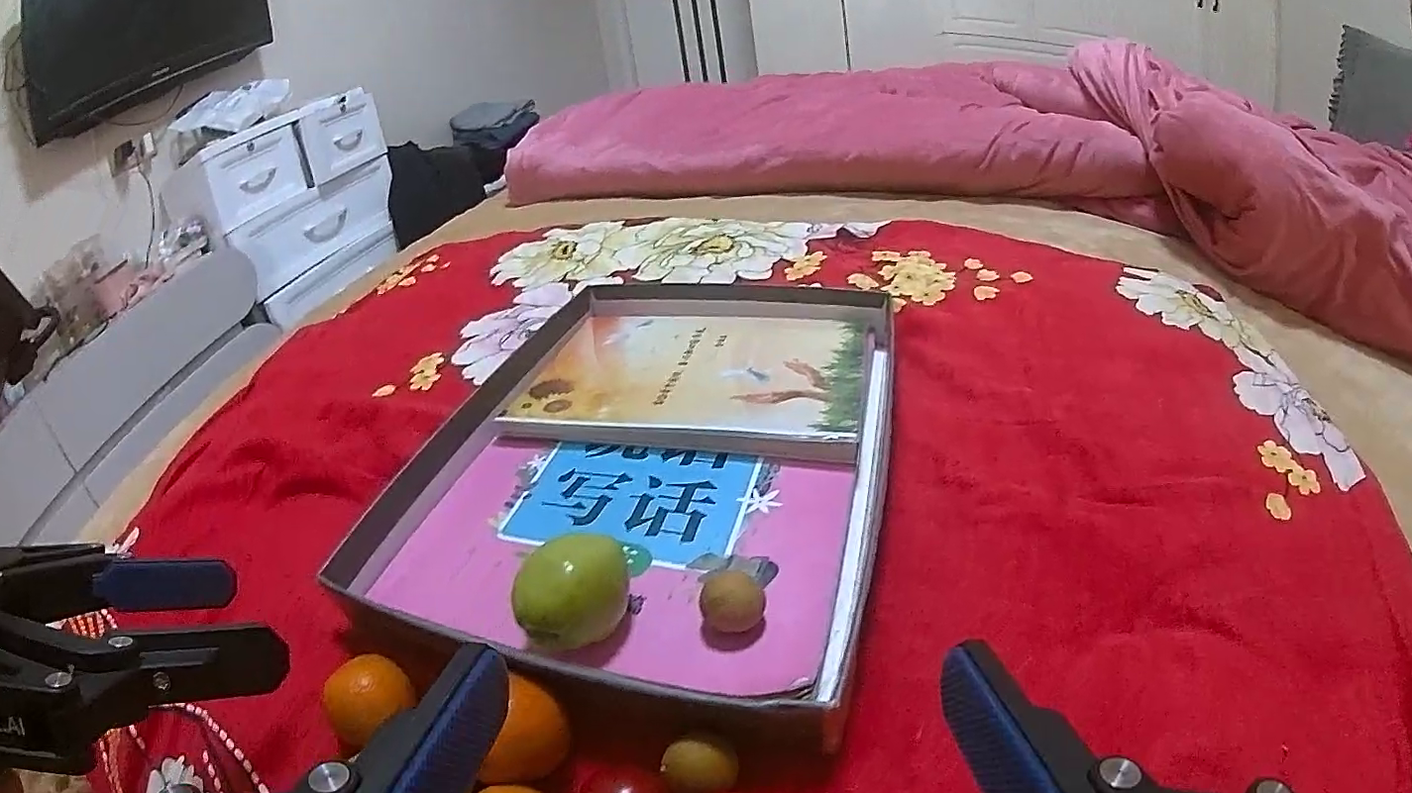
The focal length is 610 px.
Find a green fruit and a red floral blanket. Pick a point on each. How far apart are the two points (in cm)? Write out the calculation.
Green fruit: at (573, 585), depth ≈ 20.8 cm
Red floral blanket: at (1123, 496), depth ≈ 24.7 cm
Difference in the image plane ≈ 24.5 cm
Depth difference = 24.7 - 20.8 = 3.9 cm
Straight-line distance = sqrt(difference in the image plane^2 + depth difference^2) = sqrt(24.5^2 + 3.9^2) = 24.8 cm
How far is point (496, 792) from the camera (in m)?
0.17
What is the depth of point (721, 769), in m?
0.17
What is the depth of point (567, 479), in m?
0.31
